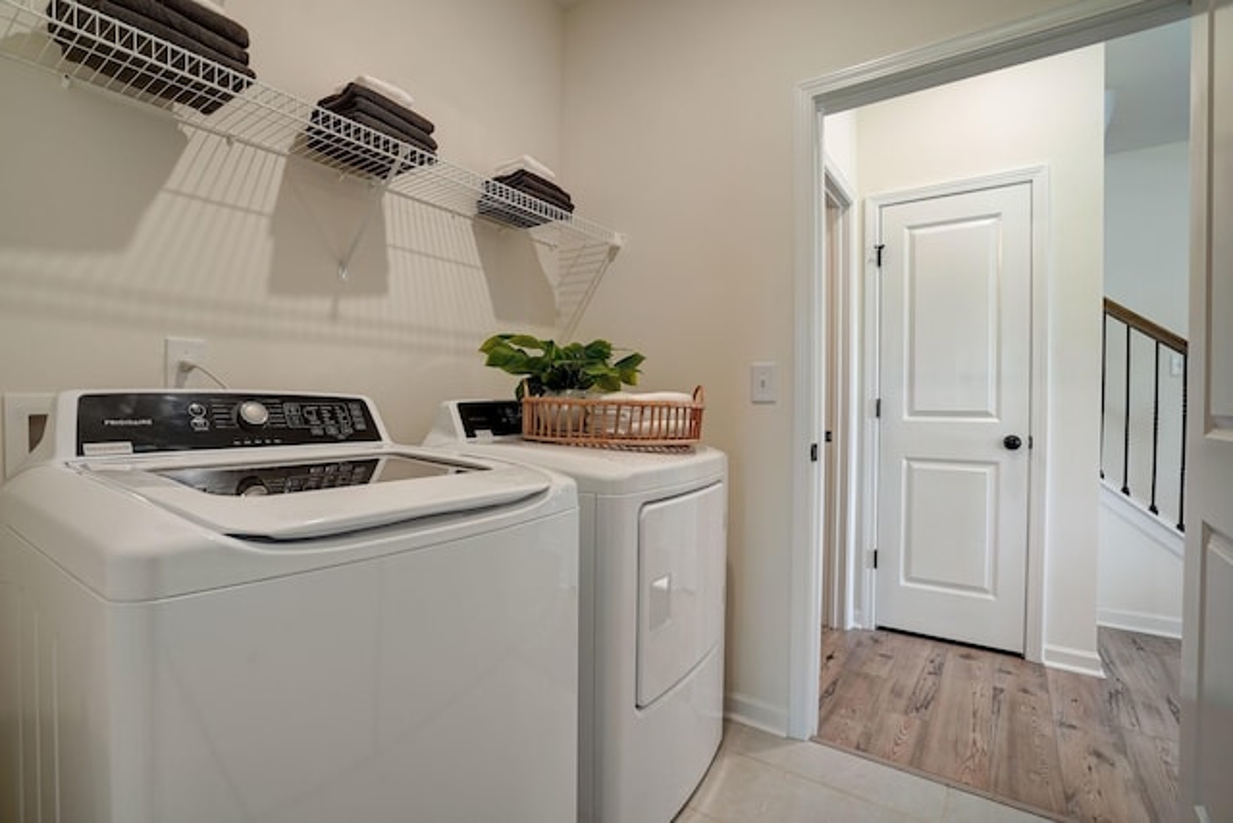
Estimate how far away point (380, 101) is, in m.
1.352
